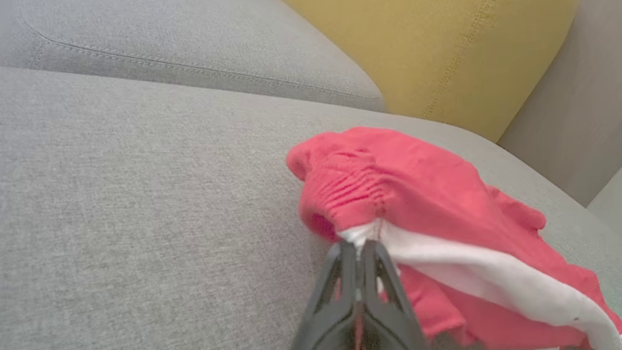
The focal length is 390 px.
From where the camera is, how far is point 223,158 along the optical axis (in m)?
0.264

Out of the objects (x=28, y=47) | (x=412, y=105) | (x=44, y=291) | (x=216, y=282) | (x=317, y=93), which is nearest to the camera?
(x=44, y=291)

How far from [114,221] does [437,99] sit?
0.663m

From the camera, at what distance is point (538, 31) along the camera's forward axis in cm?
73.9

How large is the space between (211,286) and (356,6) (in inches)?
30.73

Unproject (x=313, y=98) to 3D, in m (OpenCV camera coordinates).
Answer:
(0.005, -0.119, 0.643)

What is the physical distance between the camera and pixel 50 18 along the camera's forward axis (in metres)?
0.465

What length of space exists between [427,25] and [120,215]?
0.652 m

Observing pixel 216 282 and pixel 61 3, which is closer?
pixel 216 282

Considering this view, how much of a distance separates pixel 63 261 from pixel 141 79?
38.4 centimetres

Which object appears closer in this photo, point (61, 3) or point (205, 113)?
point (205, 113)

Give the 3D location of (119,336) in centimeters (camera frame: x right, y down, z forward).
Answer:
(-6.7, 5.7, 13.9)

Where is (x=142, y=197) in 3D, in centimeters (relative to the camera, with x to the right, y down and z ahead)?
(-8.3, 1.2, 20.5)

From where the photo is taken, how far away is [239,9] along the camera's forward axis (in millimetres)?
723

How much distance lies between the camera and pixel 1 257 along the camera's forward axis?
151 millimetres

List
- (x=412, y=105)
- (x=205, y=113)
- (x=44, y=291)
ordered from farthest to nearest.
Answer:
1. (x=412, y=105)
2. (x=205, y=113)
3. (x=44, y=291)

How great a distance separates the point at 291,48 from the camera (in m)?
0.672

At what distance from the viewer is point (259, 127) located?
327 mm

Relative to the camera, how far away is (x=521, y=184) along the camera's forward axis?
46.8 centimetres

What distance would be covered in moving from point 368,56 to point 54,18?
517mm

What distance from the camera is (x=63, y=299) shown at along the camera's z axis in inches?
5.68

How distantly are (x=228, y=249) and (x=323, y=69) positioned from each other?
1.749 feet

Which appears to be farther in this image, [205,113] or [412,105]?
[412,105]
